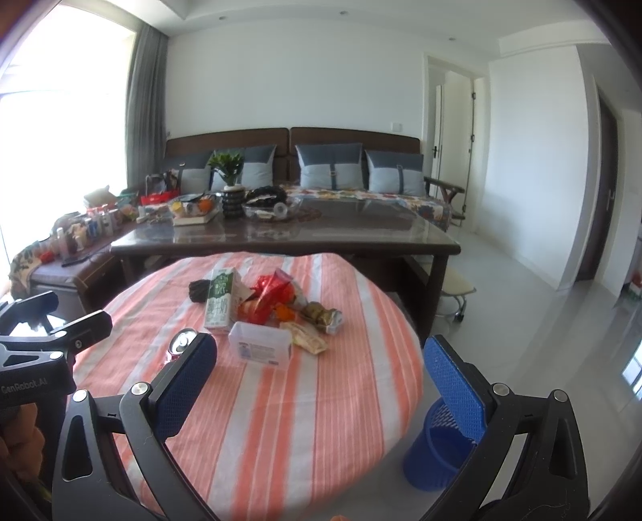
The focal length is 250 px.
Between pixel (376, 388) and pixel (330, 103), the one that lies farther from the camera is pixel (330, 103).
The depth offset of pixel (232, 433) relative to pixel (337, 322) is -17 cm.
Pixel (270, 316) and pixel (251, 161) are 189 cm apart.
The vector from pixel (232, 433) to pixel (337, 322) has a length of 24 cm.
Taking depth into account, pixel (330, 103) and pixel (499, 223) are 221 cm apart.
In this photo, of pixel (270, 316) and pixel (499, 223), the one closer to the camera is pixel (270, 316).
